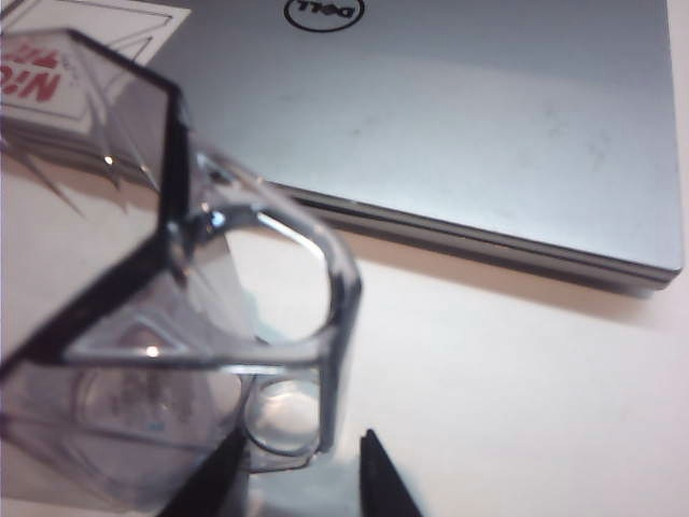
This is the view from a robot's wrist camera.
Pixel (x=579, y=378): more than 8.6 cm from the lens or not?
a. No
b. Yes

b. Yes

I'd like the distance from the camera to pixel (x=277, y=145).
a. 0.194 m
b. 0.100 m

a. 0.194 m

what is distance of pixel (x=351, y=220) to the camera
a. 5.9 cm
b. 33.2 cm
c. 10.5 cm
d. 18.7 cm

d. 18.7 cm

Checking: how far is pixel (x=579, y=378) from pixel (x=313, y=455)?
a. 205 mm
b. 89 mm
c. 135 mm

b. 89 mm

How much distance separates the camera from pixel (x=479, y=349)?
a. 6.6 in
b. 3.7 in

a. 6.6 in

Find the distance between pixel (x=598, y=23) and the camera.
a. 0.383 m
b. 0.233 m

b. 0.233 m

